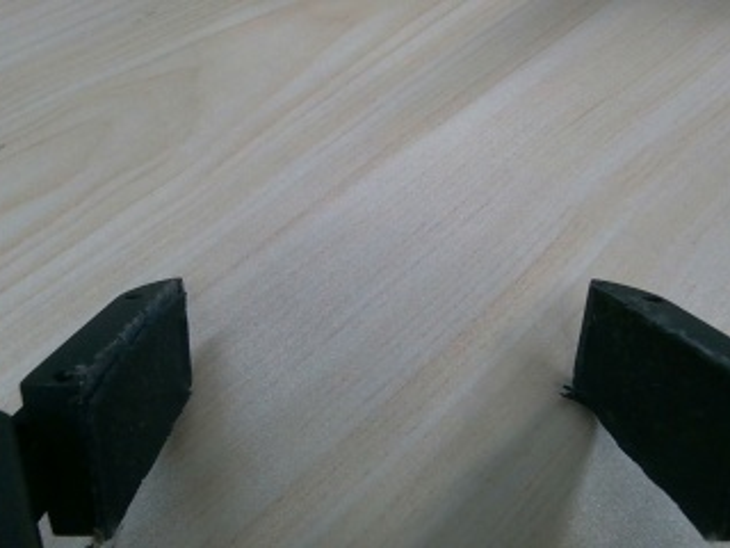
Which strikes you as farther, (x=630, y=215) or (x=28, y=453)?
(x=630, y=215)

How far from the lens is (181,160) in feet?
0.426

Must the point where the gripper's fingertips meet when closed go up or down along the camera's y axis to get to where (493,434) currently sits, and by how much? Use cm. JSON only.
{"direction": "down", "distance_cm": 2.5}

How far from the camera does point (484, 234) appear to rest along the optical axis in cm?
12.4

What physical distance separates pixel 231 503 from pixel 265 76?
0.116 metres

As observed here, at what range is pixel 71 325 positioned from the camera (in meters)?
0.107

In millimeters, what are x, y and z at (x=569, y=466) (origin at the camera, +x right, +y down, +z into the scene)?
(40, 38, 99)

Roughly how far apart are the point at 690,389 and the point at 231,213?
3.90 inches

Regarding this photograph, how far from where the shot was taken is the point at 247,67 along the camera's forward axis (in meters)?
0.148

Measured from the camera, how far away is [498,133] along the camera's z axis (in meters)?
0.140

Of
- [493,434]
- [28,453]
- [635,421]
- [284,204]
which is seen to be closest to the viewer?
[28,453]

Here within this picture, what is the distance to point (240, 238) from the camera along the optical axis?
0.119m

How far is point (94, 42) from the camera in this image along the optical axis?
0.495ft

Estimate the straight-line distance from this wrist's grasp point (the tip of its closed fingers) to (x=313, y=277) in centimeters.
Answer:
1.7

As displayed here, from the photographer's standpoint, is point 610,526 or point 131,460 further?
point 610,526

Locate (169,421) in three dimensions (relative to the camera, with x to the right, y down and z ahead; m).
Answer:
(-0.033, 0.025, 0.081)

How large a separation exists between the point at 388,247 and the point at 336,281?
0.051ft

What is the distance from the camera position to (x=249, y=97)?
14.2 centimetres

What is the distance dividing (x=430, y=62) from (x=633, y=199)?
0.070m

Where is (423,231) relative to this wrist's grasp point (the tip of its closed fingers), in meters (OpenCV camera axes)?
(0.010, -0.018, 0.009)

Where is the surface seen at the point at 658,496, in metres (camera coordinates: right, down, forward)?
(0.050, 0.038, 0.086)

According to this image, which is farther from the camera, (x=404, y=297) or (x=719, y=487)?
(x=404, y=297)

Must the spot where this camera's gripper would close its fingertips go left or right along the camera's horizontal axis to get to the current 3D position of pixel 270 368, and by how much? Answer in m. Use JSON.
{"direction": "left", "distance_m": 0.024}

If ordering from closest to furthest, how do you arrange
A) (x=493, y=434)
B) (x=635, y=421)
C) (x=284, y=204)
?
(x=635, y=421), (x=493, y=434), (x=284, y=204)

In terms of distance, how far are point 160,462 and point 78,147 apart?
0.088 metres

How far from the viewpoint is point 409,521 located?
0.303 ft

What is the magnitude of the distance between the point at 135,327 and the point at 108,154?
0.080m
